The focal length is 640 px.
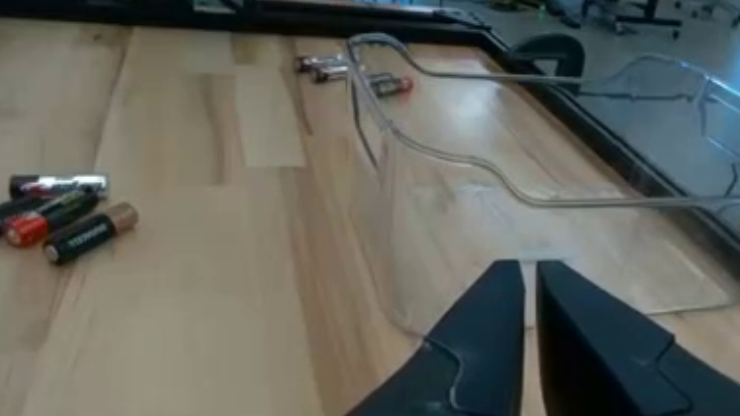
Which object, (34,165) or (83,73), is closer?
(34,165)

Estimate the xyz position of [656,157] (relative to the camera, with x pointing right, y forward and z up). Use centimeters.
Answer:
(25.0, 52.7, 4.3)

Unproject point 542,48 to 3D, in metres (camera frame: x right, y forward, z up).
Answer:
(0.193, 0.685, 0.178)

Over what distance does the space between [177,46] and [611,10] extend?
14.926 feet

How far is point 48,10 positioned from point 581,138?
20.85 inches

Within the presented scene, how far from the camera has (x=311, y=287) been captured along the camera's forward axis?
1.123ft

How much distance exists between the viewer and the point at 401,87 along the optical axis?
599mm

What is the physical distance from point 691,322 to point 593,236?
0.091 metres

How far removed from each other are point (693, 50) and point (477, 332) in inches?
184.74

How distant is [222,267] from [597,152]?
0.334m

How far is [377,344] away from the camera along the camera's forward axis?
0.309 metres

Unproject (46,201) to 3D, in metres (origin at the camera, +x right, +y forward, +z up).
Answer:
(-0.173, 0.372, 0.004)

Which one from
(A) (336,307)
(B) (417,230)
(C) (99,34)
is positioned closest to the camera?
(A) (336,307)

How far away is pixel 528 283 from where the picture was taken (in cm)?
34.2

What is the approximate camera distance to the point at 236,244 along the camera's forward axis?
370 millimetres

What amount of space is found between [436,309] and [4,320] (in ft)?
0.642

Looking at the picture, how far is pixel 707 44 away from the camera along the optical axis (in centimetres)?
426.2

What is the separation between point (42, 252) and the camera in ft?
1.142

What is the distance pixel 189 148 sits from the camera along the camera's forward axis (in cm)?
46.2

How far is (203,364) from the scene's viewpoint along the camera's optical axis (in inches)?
11.45

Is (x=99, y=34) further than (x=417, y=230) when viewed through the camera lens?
Yes

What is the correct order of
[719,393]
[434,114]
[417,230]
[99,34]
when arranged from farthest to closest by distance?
[99,34] > [434,114] > [417,230] > [719,393]

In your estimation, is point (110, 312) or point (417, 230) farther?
point (417, 230)
